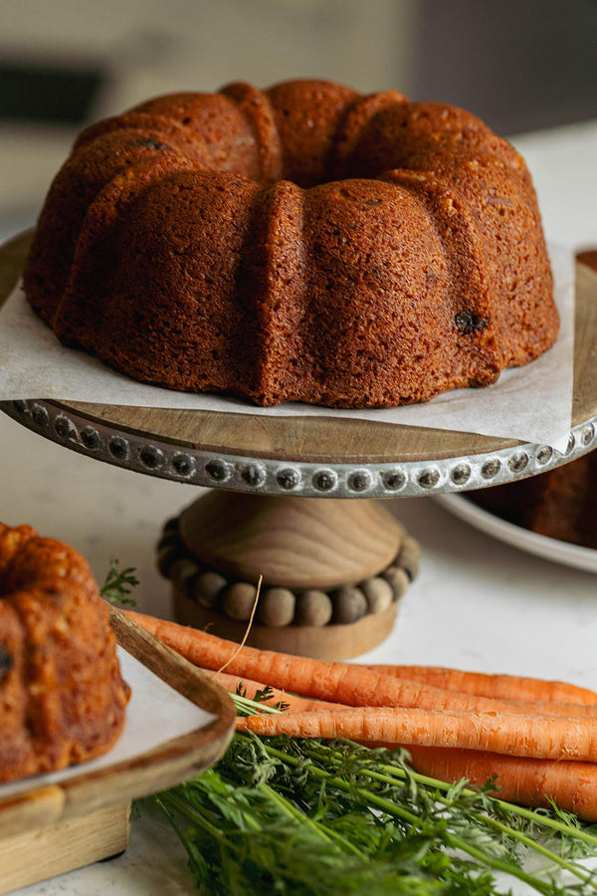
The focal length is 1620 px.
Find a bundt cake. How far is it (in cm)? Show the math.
Location: (295, 248)
Endpoints: (36, 232), (545, 260)
Span in the image = √((545 - 36)² + (260 - 232)²) = 510 px
True span ≈ 23.2 cm
Distance from the camera = focal length × true span / span in the image = 1620 × 23.2 / 510 = 73.7 cm
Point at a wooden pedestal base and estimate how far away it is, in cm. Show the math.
Location: (292, 569)
Endpoints: (158, 558), (409, 581)
Span in the image = √((409 - 158)² + (581 - 558)²) = 252 px
True span ≈ 12.3 cm
Distance from the camera = focal length × true span / span in the image = 1620 × 12.3 / 252 = 79.1 cm
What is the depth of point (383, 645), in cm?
83.1
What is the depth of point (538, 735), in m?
0.710
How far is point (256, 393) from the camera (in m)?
0.715
